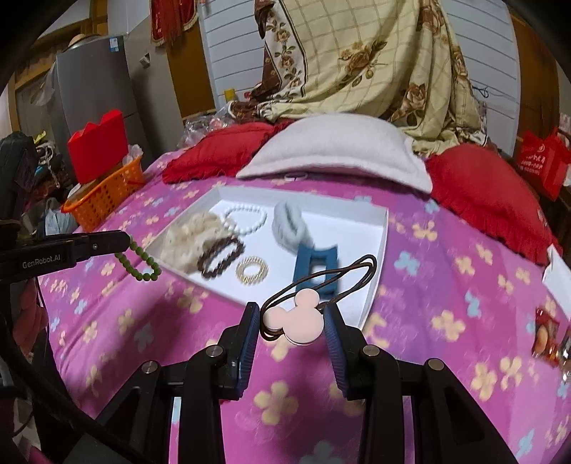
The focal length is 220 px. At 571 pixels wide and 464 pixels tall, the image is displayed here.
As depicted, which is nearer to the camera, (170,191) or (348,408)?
(348,408)

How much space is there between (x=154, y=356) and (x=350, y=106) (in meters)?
0.906

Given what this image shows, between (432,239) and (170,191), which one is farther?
(170,191)

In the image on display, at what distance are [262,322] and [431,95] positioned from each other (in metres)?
1.021

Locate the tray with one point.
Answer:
[378, 263]

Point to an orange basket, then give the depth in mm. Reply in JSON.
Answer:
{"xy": [104, 194], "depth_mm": 465}

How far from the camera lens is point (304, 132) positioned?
17.44 inches

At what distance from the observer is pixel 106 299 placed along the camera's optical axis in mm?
271

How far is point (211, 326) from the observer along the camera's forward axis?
236mm

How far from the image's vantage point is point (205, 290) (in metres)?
0.258

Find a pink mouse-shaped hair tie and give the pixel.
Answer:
(298, 318)

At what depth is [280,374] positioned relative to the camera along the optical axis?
18.8cm

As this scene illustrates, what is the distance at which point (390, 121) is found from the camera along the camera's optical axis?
720 mm

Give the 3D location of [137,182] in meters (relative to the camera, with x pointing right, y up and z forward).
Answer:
(-0.484, 0.229, 0.561)

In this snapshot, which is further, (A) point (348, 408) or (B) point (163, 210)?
(B) point (163, 210)

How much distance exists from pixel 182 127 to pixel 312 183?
4.689 feet

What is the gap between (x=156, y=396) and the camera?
0.053 metres

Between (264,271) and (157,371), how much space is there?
0.218 meters

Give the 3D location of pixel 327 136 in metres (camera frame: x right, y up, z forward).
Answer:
(0.083, 0.248, 0.412)

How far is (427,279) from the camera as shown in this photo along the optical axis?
0.238 m
